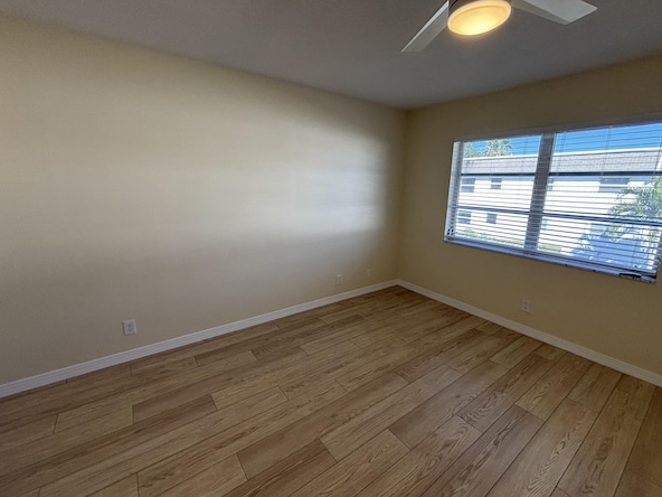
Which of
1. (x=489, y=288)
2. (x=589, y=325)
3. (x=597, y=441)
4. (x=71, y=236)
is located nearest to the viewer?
(x=597, y=441)

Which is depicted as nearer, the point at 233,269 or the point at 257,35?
the point at 257,35

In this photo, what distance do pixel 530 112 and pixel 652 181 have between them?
1077 mm

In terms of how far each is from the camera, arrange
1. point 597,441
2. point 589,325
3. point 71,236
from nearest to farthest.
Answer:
1. point 597,441
2. point 71,236
3. point 589,325

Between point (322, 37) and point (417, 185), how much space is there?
7.59ft

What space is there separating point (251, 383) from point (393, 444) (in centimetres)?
106

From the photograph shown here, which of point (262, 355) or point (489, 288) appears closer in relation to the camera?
point (262, 355)

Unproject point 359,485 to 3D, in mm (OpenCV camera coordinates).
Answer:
(143, 1159, 1370)

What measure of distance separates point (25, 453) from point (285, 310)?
199 cm

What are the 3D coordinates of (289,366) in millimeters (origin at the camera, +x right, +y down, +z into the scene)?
(-334, 952, 2260)

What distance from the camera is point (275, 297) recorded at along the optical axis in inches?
119

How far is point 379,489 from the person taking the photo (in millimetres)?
1351

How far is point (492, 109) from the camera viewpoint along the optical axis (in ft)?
9.23

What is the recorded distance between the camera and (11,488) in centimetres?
136

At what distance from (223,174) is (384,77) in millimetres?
1680

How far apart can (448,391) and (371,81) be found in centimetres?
270

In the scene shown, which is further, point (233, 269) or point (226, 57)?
point (233, 269)

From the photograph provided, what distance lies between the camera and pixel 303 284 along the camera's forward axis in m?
3.21

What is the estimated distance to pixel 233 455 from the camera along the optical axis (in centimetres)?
152

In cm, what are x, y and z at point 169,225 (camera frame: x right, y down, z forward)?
(-133, -19, 232)

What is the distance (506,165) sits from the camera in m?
2.87

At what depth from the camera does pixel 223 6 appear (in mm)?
1541

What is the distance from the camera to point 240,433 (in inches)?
65.0
